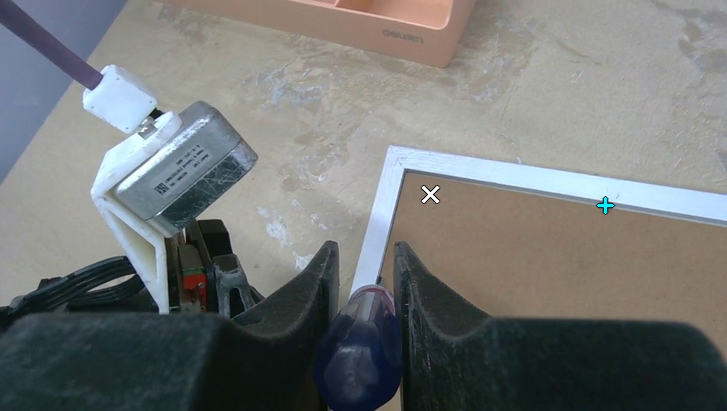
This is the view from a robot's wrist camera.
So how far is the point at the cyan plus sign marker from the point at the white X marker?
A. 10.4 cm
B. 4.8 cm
A
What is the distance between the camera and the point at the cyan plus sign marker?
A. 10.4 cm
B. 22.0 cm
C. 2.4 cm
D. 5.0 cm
B
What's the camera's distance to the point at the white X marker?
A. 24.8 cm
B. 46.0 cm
A
